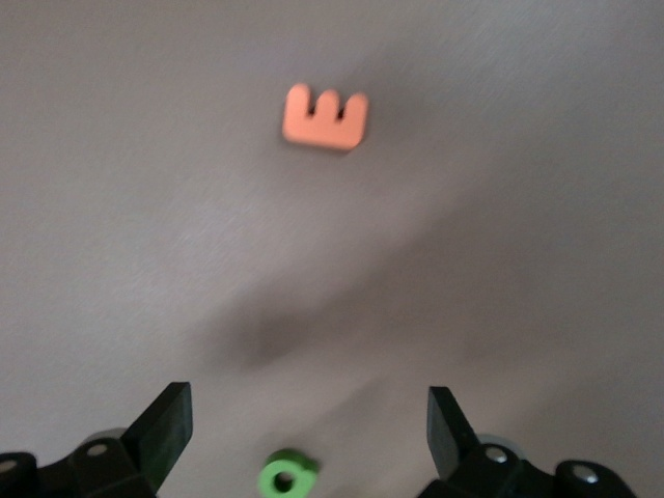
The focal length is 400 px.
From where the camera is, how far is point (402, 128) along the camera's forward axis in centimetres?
17.1

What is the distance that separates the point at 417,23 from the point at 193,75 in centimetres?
9.6

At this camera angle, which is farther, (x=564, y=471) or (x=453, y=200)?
(x=453, y=200)

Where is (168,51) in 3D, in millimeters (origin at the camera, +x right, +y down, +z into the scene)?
(-70, -84, 167)

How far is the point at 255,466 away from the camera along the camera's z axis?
0.654ft

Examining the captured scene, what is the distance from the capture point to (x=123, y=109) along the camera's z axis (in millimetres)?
171

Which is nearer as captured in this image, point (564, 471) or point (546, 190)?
point (564, 471)

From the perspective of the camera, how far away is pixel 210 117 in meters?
0.171

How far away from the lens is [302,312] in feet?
0.609

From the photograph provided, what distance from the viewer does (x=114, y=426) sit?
196mm

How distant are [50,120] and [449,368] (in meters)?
0.210

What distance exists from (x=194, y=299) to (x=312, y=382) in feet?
0.222

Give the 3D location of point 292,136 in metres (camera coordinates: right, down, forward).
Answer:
(-0.018, -0.048, 0.165)

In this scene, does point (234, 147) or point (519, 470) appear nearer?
point (519, 470)

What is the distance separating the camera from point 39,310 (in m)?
0.186

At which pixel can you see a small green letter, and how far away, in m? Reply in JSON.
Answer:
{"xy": [287, 476], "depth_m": 0.199}

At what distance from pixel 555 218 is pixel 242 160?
0.461ft

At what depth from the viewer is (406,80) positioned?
0.168 metres
